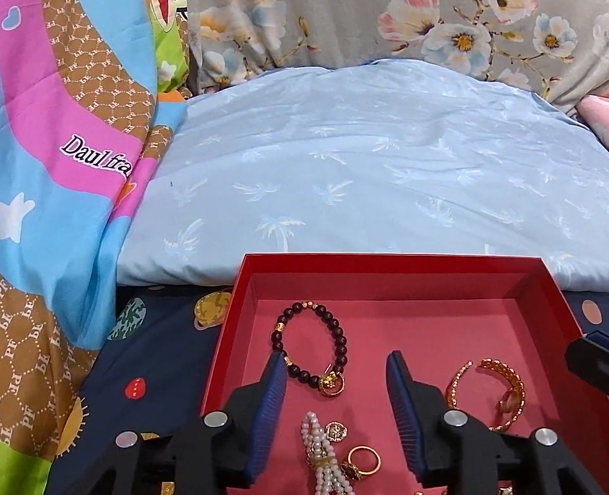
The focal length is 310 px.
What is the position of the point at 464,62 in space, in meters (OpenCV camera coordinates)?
(0.470, -0.588, 0.746)

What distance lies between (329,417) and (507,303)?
0.587ft

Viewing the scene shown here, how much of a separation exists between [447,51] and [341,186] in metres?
0.775

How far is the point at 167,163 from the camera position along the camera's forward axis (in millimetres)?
399

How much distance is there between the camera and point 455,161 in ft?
1.218

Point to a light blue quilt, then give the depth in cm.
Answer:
(385, 177), 33.3 cm

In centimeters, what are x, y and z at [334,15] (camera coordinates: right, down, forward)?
(6.4, -67.1, 71.3)

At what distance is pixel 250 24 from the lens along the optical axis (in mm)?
746

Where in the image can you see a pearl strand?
(329, 471)

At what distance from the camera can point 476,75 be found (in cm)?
76.9

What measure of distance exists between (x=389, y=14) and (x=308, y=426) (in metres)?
0.964

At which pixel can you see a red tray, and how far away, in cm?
(558, 354), 16.1 cm

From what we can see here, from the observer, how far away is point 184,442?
0.063m

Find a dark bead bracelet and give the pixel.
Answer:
[314, 349]

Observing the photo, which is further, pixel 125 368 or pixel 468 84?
pixel 468 84

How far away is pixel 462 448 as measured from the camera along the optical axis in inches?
2.17

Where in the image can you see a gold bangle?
(491, 395)

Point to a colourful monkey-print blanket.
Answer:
(5, 177)

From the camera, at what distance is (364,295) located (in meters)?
0.236

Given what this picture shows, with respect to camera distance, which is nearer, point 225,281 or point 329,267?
point 329,267

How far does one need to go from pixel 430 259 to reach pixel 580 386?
5.79 inches

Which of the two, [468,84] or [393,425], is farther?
[468,84]

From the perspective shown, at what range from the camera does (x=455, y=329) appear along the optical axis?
212mm
